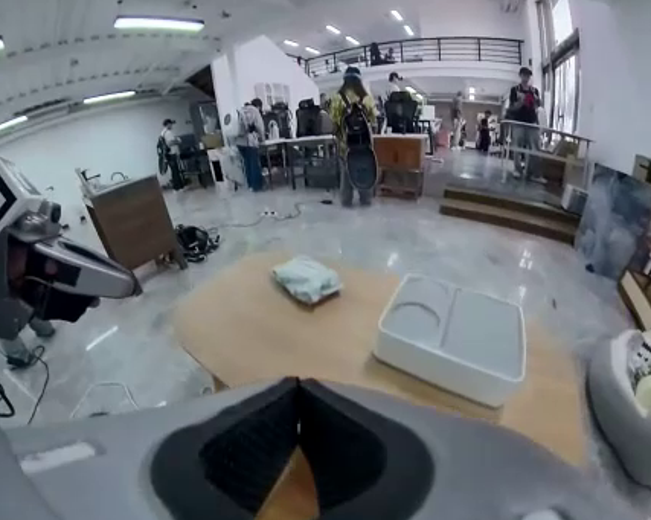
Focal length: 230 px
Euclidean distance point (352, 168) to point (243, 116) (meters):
2.03
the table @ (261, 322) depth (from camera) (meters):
0.53
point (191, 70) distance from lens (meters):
3.30
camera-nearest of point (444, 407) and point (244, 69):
point (444, 407)
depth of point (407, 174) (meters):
2.76
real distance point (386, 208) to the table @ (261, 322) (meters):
2.35
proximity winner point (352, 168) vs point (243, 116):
point (352, 168)
